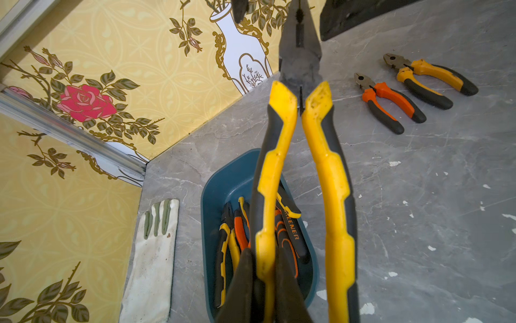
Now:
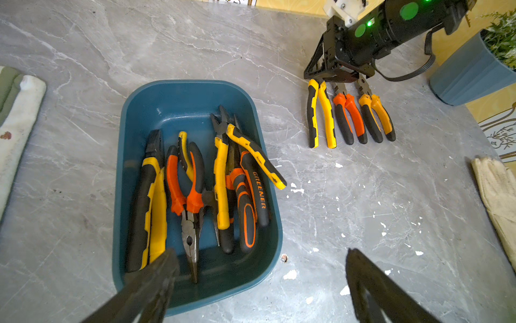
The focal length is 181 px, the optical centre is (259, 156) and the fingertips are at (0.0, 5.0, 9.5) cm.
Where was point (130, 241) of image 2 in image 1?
[214, 285]
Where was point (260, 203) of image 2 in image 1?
[293, 236]
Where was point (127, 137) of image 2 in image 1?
[206, 216]
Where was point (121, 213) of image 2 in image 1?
[207, 267]
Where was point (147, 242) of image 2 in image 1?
[224, 284]
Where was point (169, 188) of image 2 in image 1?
[238, 242]
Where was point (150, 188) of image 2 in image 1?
[223, 245]
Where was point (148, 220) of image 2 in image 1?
[223, 268]
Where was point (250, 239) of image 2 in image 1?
[293, 270]
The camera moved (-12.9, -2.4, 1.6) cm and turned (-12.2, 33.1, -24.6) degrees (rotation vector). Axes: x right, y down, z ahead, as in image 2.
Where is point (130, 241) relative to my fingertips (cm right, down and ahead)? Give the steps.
Same point in image 1: (214, 285)
Lens distortion: small
Without the rotation = (214, 285) rotated by (12.2, -33.1, 24.6) degrees = (14, 215)
Parallax in x = 14 - 130 = -116 px
Pixels from centre = 14 - 259 = -245 px
Depth = (focal length × move right - pixels from centre × move ahead) / parallax = (181 × (-12.9) - (-245) × 1.6) / (-116) = (-2334.9 - (-392)) / (-116) = -1942.9 / (-116) = 16.7 cm
Right of the camera ≈ -12.0 cm
Down from the camera ≈ 7.4 cm
From the fingertips = (right, down, depth) - fingertips = (-12.0, 7.4, 16.7) - (0.0, 5.0, 9.5) = (-12.0, 2.4, 7.2) cm
Would closing now pinch that exact spot? no
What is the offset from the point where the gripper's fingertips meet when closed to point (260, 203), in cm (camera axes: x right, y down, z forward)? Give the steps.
Same point in image 1: (293, 236)
Lens distortion: small
Without the rotation = (293, 236) rotated by (12.2, -33.1, 24.6) degrees = (157, 183)
Parallax in x = 157 - 260 = -103 px
Pixels from centre = 157 - 259 = -102 px
Depth = (focal length × move right - pixels from centre × move ahead) / parallax = (181 × (-12.9) - (-102) × 1.6) / (-103) = (-2334.9 - (-163.2)) / (-103) = -2171.7 / (-103) = 21.1 cm
Right of the camera ≈ 0.1 cm
Down from the camera ≈ 5.2 cm
From the fingertips = (right, down, depth) - fingertips = (0.1, 5.2, 21.1) - (0.0, 5.0, 9.5) = (0.1, 0.2, 11.6) cm
Would closing now pinch that exact spot? no
